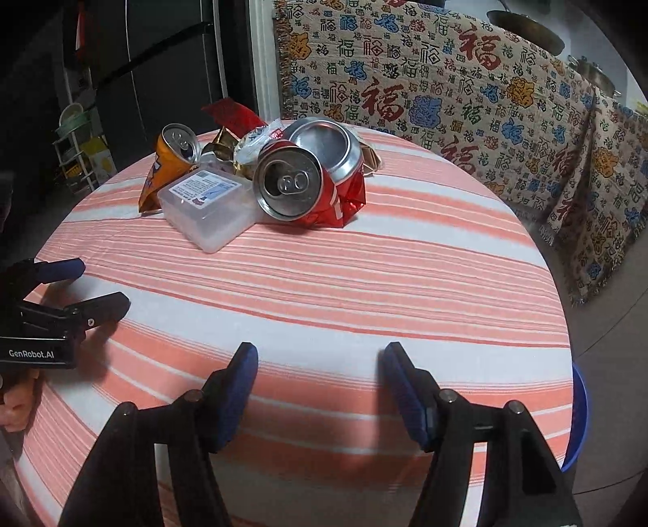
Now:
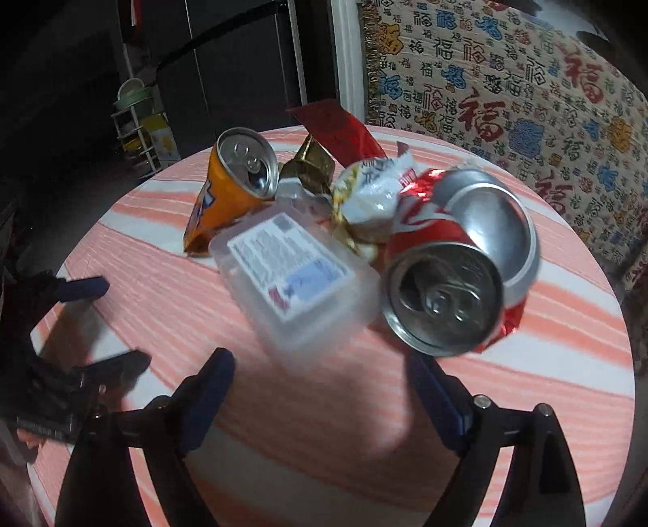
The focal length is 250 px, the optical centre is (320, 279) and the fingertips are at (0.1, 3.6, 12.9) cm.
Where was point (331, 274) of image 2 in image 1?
[228, 187]
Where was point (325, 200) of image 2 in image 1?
[231, 163]
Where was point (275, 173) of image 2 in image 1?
[198, 151]
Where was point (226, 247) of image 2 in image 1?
[168, 191]
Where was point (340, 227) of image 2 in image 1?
[238, 172]
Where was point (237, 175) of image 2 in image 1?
[175, 150]
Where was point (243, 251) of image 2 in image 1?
[178, 190]
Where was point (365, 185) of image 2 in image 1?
[249, 142]
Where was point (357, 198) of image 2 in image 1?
[244, 150]
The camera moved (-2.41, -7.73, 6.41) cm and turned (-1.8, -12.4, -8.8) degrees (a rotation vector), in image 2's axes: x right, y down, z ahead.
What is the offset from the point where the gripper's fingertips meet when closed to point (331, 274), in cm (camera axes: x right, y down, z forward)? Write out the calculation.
In image 1: (228, 187)
Lens distortion: too large to triangulate
Depth by eye ≈ 11.0 cm
Right of the camera = (x − centre x) × depth ÷ focal length = (331 − 320) × 11.0 ÷ 250 = 0.5 cm
Down from the camera = (y − centre y) × depth ÷ focal length = (274 − 279) × 11.0 ÷ 250 = -0.2 cm
From the fingertips = (right, down, depth) − fingertips = (0.5, -0.2, 11.0) − (0.1, 3.6, 12.9) = (0.4, -3.8, -1.9) cm
Would the fingertips close on that exact spot? no
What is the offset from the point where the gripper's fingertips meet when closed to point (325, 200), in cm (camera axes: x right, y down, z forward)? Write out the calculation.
In image 1: (231, 163)
Lens distortion: too large to triangulate
Depth by eye ≈ 15.9 cm
Right of the camera ≈ 0.3 cm
Down from the camera ≈ -5.2 cm
From the fingertips = (right, down, depth) − fingertips = (0.3, -5.2, 15.9) − (0.1, 3.6, 12.9) = (0.2, -8.8, 3.0) cm
Would the fingertips close on that exact spot? no
